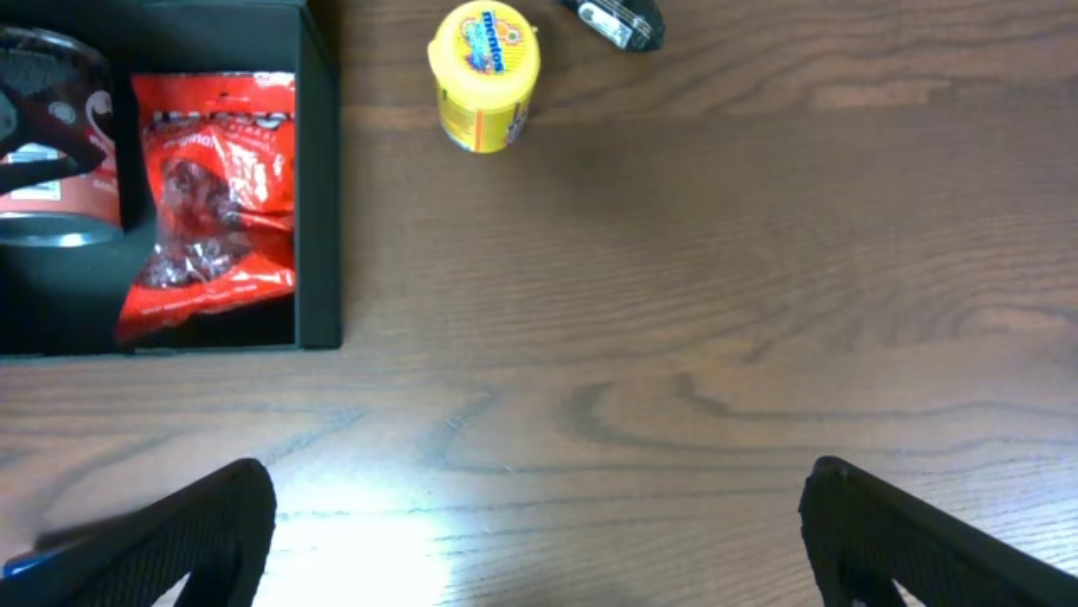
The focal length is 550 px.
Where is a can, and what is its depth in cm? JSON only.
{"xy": [484, 44], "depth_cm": 27.9}
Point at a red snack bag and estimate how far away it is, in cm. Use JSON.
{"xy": [219, 127], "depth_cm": 30.5}
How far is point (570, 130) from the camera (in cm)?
37.8
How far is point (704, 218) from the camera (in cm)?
38.5
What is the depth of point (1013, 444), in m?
0.400
